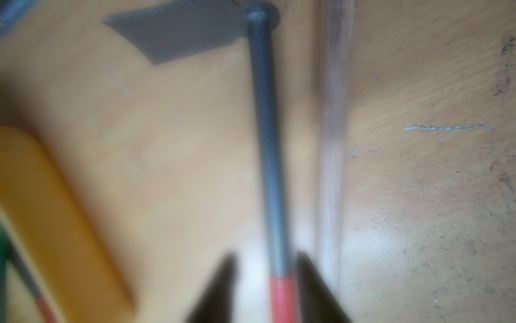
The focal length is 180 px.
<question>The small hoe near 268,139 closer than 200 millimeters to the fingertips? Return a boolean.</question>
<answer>True</answer>
